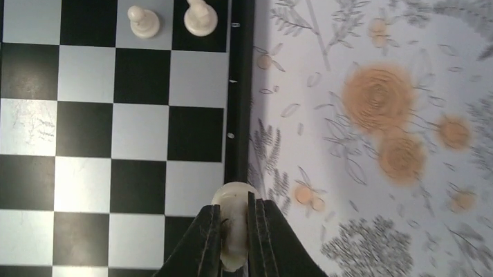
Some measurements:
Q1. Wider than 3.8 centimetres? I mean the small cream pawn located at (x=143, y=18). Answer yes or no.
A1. no

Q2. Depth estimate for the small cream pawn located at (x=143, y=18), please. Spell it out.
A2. fifteen centimetres

